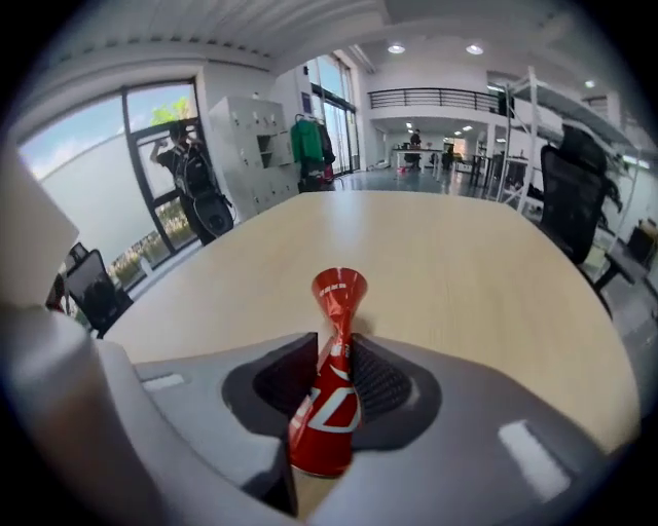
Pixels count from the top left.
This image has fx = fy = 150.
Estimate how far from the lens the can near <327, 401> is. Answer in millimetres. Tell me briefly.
The distance from the camera to the can near <327, 401> is 75 millimetres.
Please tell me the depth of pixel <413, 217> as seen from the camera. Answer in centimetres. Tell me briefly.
The depth of pixel <413, 217> is 39.0 centimetres.
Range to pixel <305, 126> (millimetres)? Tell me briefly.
From the lens, pixel <305, 126> is about 2082 millimetres away.
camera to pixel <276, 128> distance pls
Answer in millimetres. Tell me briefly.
Pixel <276, 128> is at a depth of 1531 millimetres.
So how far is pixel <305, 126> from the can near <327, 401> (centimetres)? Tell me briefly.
Measured in 3D, the distance from pixel <305, 126> to the can near <327, 401> is 304.8 centimetres.
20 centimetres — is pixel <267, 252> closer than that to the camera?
No
